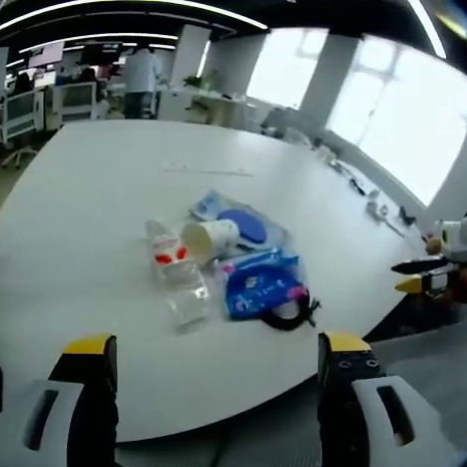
To pick up the bottle, how wide is it across?

5.1 cm

Let me know the depth of the paper cup at (205, 240).

30.6 cm

